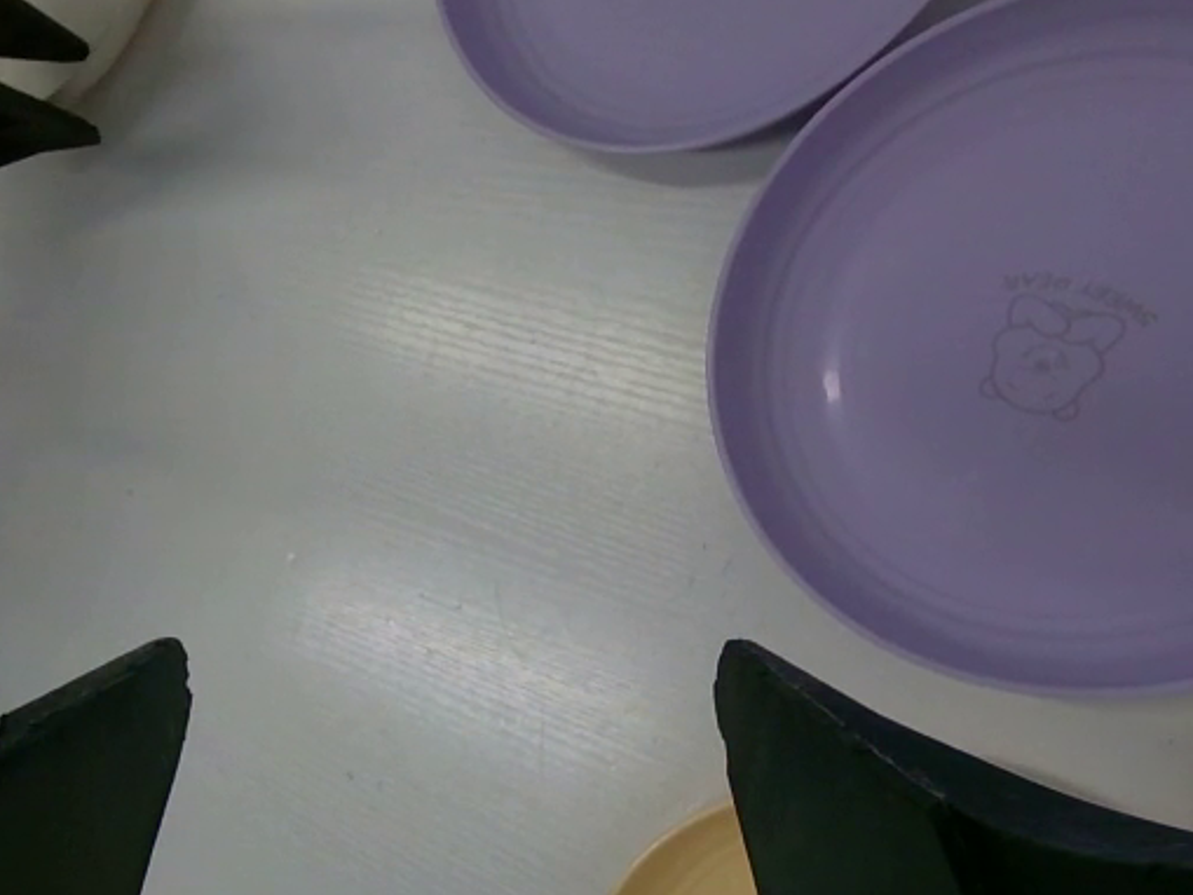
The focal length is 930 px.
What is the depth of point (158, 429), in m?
0.448
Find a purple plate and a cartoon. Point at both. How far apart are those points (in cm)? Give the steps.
Purple plate: at (884, 502), depth: about 29.5 cm
Cartoon: at (1044, 366), depth: about 27.4 cm
Gap across the image: about 5.6 cm
Depth gap = 29.5 - 27.4 = 2.1 cm
Distance = sqrt(gap across the image^2 + depth gap^2) = sqrt(5.6^2 + 2.1^2) = 6.0 cm
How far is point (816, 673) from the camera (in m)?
0.307
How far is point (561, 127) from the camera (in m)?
0.330
